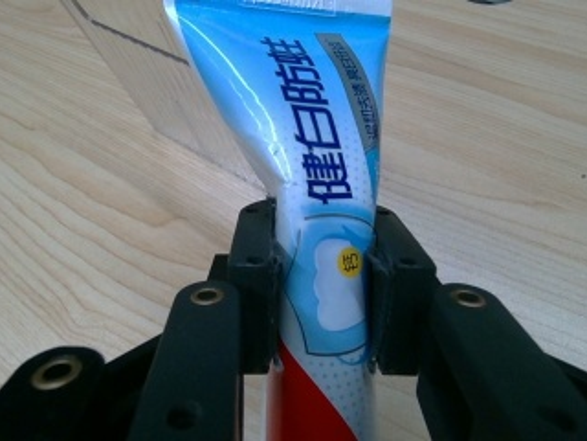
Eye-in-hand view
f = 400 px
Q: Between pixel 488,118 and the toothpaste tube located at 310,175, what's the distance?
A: About 17.6 centimeters.
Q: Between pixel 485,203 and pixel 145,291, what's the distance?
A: About 17.5 centimeters.
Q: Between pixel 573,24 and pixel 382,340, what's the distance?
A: About 26.5 centimeters.
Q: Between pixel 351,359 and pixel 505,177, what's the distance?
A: About 16.2 centimeters.
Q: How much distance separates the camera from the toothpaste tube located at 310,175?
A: About 8.7 centimeters.
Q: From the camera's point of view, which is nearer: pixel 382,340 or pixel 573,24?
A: Pixel 382,340.
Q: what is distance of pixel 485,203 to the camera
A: About 19.9 centimeters.
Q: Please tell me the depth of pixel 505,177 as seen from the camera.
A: About 20.4 centimeters.
